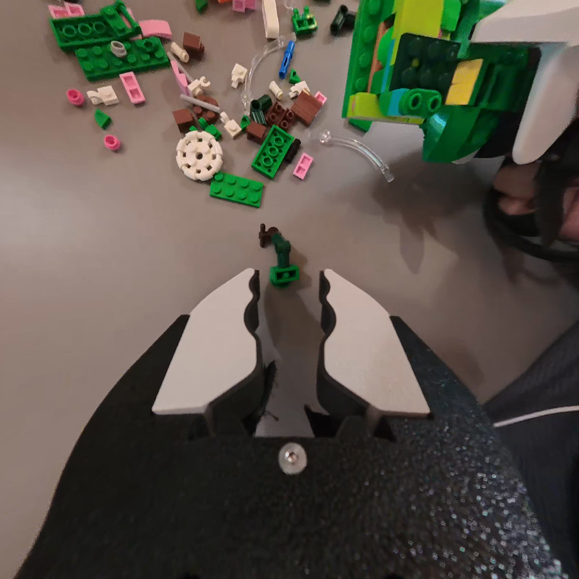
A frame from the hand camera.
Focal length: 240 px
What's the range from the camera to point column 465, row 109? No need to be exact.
Approx. 5 inches
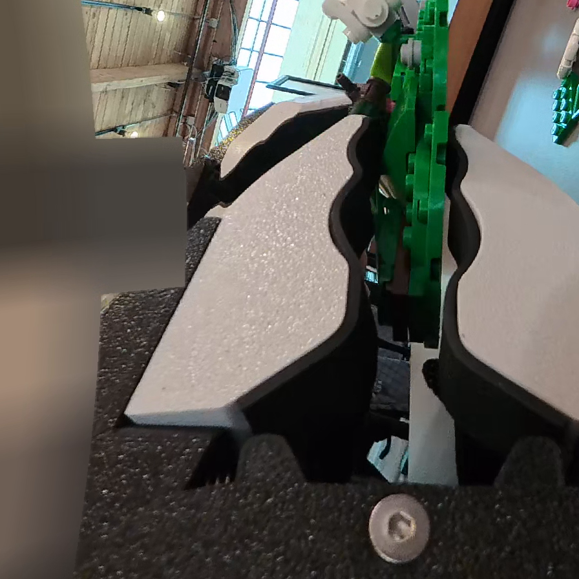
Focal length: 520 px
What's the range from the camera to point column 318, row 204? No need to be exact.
Approx. 4 inches
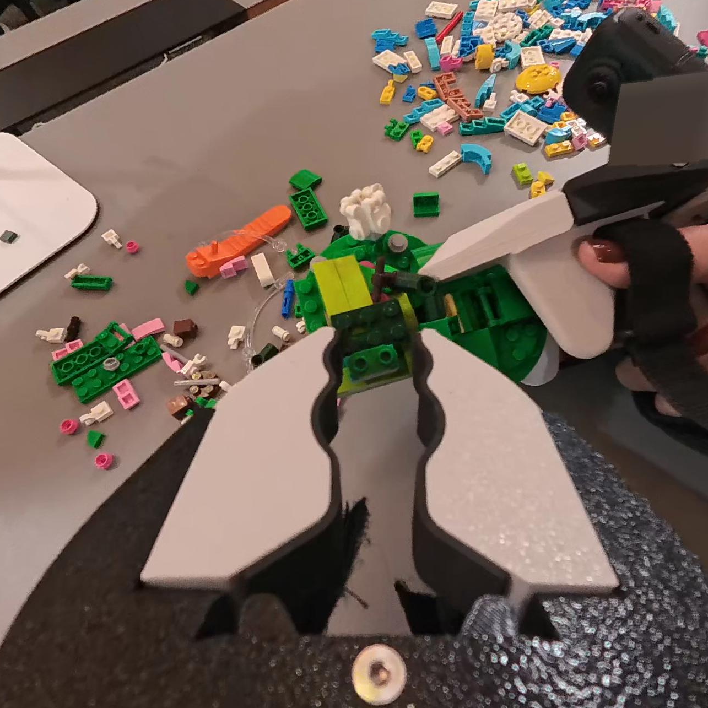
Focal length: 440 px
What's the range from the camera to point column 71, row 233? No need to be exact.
Approx. 12 inches
